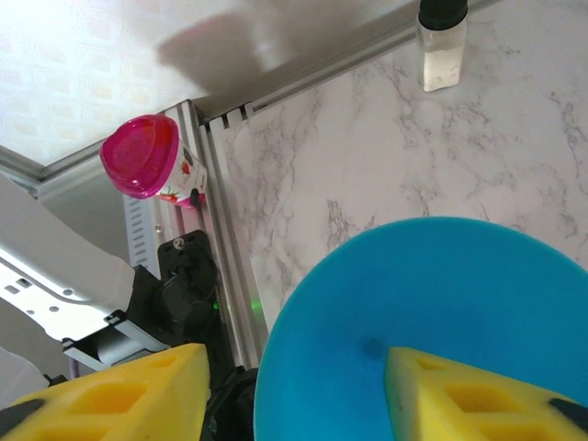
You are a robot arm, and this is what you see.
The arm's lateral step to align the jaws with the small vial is 136 mm right.
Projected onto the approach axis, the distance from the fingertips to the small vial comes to 316 mm.
